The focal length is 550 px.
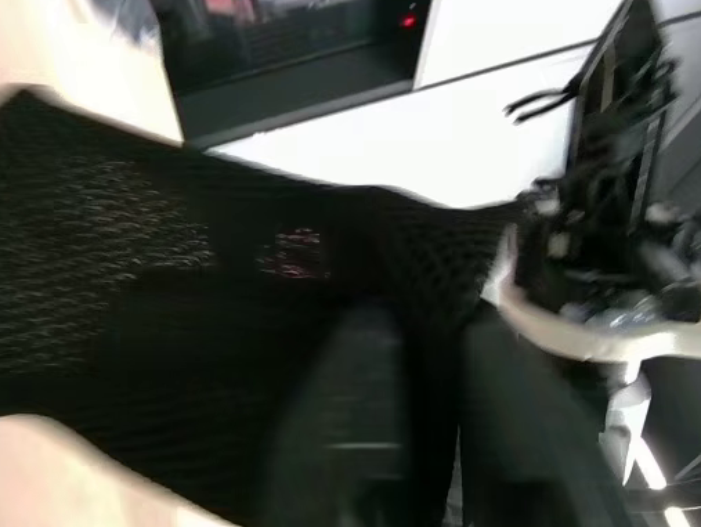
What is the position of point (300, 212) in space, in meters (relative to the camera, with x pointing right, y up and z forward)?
(-0.010, 0.010, 0.112)

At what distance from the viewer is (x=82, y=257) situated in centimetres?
11.4

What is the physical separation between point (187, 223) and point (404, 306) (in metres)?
0.06

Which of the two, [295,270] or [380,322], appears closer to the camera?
[380,322]

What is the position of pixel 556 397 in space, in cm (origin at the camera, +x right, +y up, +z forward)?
(2.6, -1.7, 6.8)

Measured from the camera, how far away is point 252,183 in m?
0.12

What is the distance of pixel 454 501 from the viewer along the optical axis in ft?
0.25

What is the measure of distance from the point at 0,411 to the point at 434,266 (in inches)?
3.60

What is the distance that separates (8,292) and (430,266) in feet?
0.28

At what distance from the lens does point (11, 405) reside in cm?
10.8

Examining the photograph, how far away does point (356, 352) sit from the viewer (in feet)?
0.24

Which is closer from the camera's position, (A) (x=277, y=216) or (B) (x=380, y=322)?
(B) (x=380, y=322)

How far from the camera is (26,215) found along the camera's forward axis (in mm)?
117

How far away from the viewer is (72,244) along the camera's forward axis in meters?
0.12

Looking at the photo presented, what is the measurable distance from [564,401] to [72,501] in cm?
22.8

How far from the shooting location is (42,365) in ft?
0.35

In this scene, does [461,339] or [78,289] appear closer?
[461,339]

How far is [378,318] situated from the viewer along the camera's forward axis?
0.259 feet

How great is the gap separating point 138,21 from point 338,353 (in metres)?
0.58

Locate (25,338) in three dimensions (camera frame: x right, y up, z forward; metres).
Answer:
(-0.065, -0.015, 0.109)
